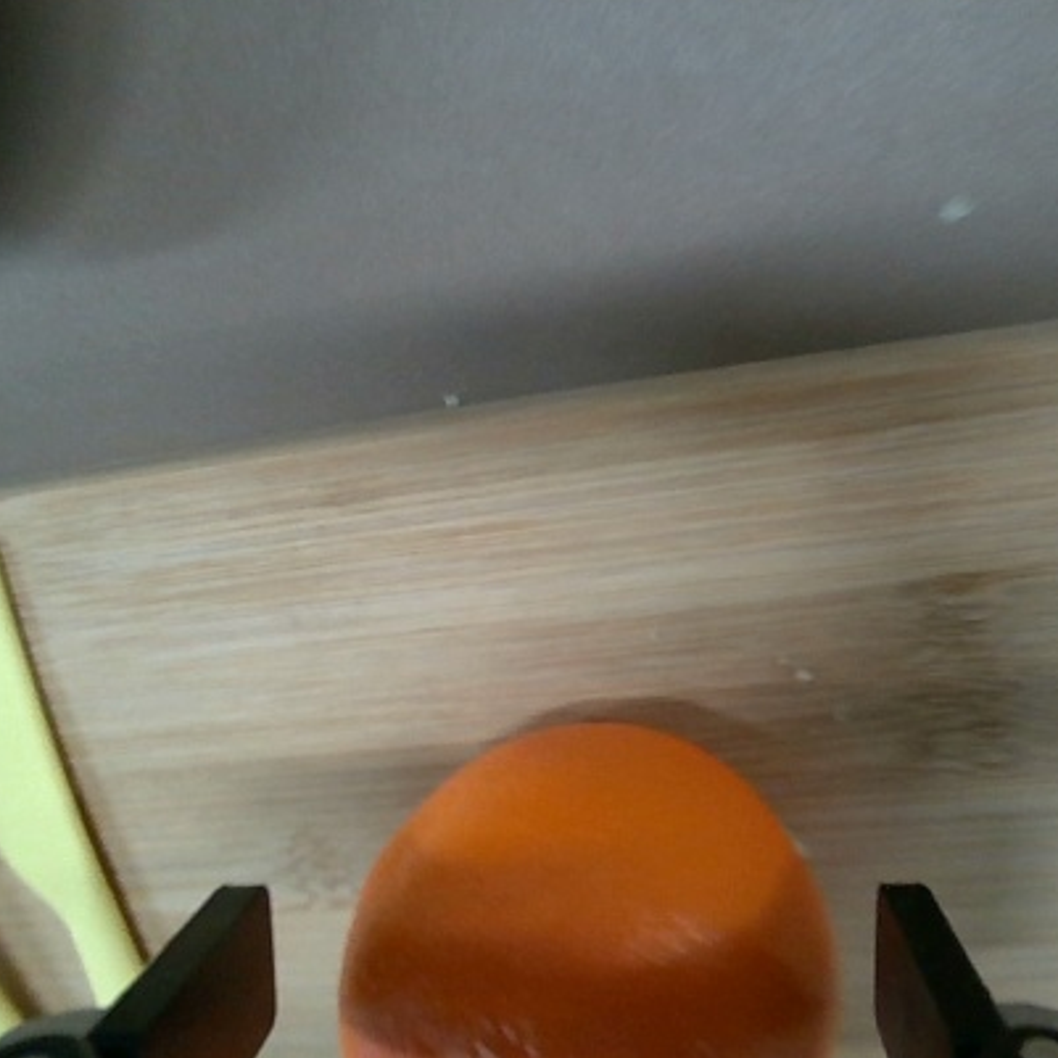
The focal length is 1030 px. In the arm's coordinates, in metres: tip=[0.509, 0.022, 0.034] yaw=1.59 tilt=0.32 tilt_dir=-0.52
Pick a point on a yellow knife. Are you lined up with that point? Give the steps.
Yellow knife: pixel (27, 774)
Going straight down, the gripper lands at: (577, 907)
Offset right in the picture ~ -0.114 m
Offset up in the picture ~ 0.002 m
Picture right, in the arm's axes = (cos(yaw), sin(yaw)) = (cos(1.59), sin(1.59)) = (-0.019, 1.000)
Picture up, in the arm's axes = (-sin(yaw), cos(yaw)) = (-1.000, -0.019)
Move = offset right * picture right + offset up * picture up = -0.114 * (-0.019, 1.000) + 0.002 * (-1.000, -0.019) = (0.000, -0.114) m
New position = tip + move = (0.509, 0.022) + (0.000, -0.114) = (0.509, -0.092) m
Length of the move = sqrt(0.000**2 + (-0.114)**2) = 0.114 m
Lined up (within 0.02 m)? 0.114 >= 0.02, so no
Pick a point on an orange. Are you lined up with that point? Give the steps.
Orange: pixel (579, 935)
Going straight down, the gripper lands at: (577, 907)
Offset right in the picture ~ 0.006 m
Offset up in the picture ~ 0.017 m (measured in the arm's xy plane; from this camera angle, the point appears below the landing spot)
Picture right, in the arm's axes = (cos(yaw), sin(yaw)) = (cos(1.59), sin(1.59)) = (-0.019, 1.000)
Picture up, in the arm's axes = (-sin(yaw), cos(yaw)) = (-1.000, -0.019)
Move = offset right * picture right + offset up * picture up = 0.006 * (-0.019, 1.000) + 0.017 * (-1.000, -0.019) = (-0.017, 0.006) m
New position = tip + move = (0.509, 0.022) + (-0.017, 0.006) = (0.492, 0.028) m
Length of the move = sqrt((-0.017)**2 + 0.006**2) = 0.018 m
Lined up (within 0.02 m)? 0.018 < 0.02, so yes
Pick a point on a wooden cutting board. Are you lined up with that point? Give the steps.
Wooden cutting board: pixel (842, 563)
Going straight down, the gripper lands at: (577, 907)
Offset right in the picture ~ 0.040 m
Offset up in the picture ~ 0.051 m
Picture right, in the arm's axes = (cos(yaw), sin(yaw)) = (cos(1.59), sin(1.59)) = (-0.019, 1.000)
Picture up, in the arm's axes = (-sin(yaw), cos(yaw)) = (-1.000, -0.019)
Move = offset right * picture right + offset up * picture up = 0.040 * (-0.019, 1.000) + 0.051 * (-1.000, -0.019) = (-0.052, 0.039) m
New position = tip + move = (0.509, 0.022) + (-0.052, 0.039) = (0.457, 0.061) m
Length of the move = sqrt((-0.052)**2 + 0.039**2) = 0.065 m
Lined up (within 0.02 m)? 0.065 >= 0.02, so no
